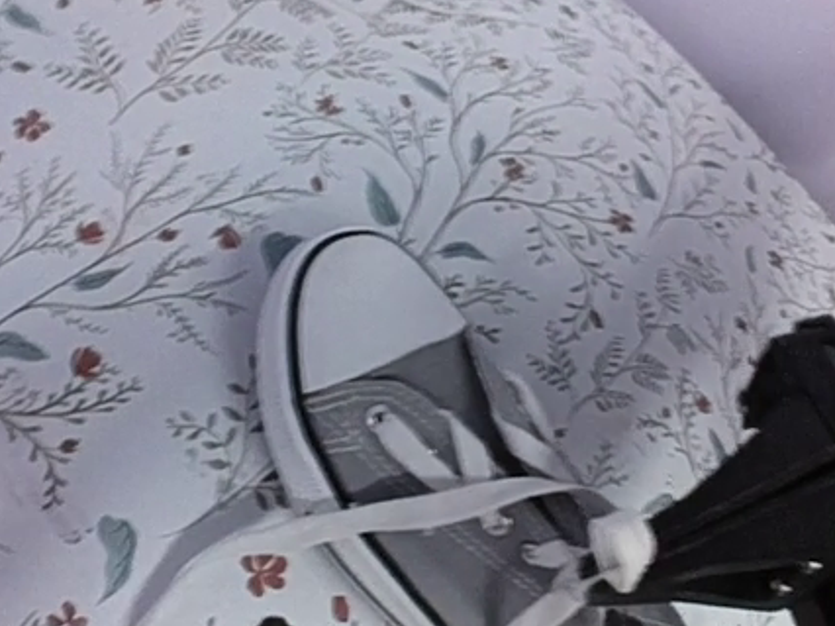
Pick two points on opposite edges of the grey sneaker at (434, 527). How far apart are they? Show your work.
Physical size ≈ 8.0 cm
Edges: (361, 590), (547, 430)
Size in pixels = √((547 − 361)² + (590 − 430)²) = 245 px
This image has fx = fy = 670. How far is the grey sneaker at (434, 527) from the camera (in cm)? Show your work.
Distance = focal length × physical size / size in pixels = 670 × 8.0 / 245 = 21.9 cm
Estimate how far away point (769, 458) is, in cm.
16.6
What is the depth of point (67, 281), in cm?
21.7
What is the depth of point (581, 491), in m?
0.205
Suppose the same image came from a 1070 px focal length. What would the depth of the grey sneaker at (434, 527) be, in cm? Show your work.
Distance = focal length × physical size / size in pixels = 1070 × 8.0 / 245 = 34.9 cm
